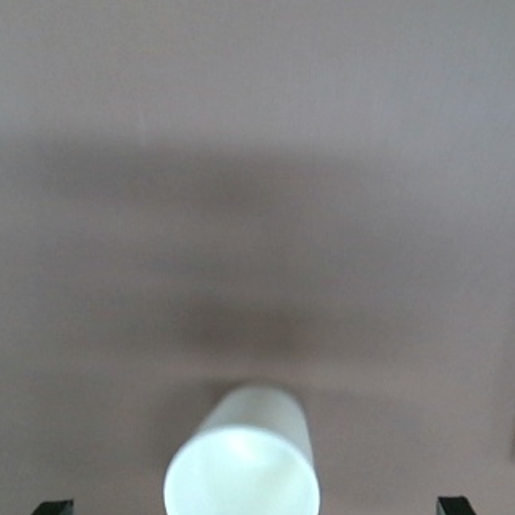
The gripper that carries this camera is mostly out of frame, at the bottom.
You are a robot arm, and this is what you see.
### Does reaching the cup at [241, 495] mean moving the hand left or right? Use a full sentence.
For alignment with the cup at [241, 495], the direction of travel is left.

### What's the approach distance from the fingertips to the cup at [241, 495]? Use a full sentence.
The cup at [241, 495] lies ahead of the gripper tips, along the gripper axis, by 160mm.

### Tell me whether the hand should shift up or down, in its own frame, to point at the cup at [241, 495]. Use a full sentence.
For pointing at the cup at [241, 495], the required vertical shift in gripper coordinates is down.

